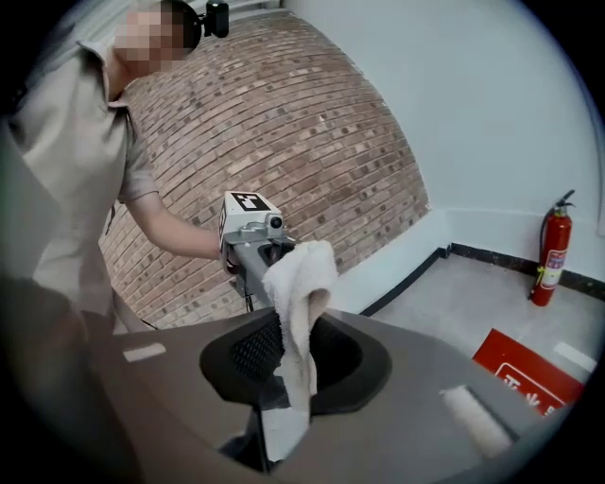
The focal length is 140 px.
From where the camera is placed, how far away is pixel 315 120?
616mm

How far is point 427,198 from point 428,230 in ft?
0.734

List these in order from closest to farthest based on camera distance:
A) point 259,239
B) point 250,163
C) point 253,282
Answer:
1. point 253,282
2. point 259,239
3. point 250,163

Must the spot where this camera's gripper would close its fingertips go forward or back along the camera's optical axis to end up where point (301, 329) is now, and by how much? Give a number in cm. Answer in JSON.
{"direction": "back", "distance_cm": 2.3}

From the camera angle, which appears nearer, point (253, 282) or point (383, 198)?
point (253, 282)

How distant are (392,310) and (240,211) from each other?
95.8cm

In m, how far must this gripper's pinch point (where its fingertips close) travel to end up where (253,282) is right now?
0.051

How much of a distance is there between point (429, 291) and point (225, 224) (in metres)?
1.067

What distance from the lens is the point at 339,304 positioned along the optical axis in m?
0.746

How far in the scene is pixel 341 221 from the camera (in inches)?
28.13

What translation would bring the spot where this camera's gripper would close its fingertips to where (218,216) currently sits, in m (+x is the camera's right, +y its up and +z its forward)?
(-0.376, 0.153, 0.510)

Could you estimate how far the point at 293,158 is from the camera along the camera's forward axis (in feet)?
2.074

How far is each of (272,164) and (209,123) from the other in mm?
417

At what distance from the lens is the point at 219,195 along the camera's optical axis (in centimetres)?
60.3

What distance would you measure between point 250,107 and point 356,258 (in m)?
0.986

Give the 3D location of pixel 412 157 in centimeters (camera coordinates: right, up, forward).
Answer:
(75.1, 53.3, 73.4)

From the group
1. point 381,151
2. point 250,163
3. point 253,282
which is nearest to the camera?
point 253,282

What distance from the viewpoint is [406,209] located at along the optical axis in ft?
2.537

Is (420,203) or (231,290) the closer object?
(231,290)

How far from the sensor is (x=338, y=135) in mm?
647

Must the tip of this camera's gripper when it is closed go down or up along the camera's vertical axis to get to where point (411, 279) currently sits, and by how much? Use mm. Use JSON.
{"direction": "down", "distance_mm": 225}

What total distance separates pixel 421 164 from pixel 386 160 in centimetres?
30.2

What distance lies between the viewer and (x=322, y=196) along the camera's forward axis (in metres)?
0.680

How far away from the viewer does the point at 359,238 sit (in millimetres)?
745

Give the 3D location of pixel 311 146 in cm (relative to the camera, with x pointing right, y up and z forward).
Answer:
(5.6, 45.1, 63.5)

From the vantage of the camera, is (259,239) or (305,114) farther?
(305,114)

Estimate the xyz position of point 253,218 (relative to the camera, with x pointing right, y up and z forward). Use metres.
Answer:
(-0.065, 0.026, 0.195)
